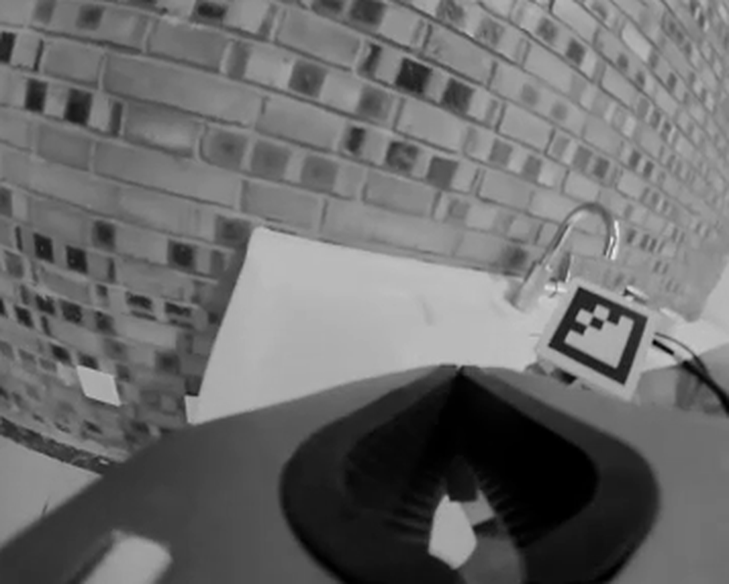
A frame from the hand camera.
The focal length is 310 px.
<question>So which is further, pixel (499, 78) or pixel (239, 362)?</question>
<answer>That's pixel (499, 78).</answer>
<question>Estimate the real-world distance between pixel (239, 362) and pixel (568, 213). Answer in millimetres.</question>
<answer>About 634 mm.</answer>
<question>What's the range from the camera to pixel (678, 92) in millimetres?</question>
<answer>391 mm or so.</answer>
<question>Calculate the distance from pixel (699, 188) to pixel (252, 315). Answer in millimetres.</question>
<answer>roughly 1224 mm</answer>
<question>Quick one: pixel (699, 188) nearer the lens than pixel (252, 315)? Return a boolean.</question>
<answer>False</answer>
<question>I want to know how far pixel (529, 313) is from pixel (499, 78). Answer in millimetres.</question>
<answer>Straight line: 455 mm.</answer>
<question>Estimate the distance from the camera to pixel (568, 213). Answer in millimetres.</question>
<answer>I'd say 539 mm.</answer>
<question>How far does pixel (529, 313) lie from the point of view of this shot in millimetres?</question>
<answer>Roughly 566 mm from the viewpoint.</answer>
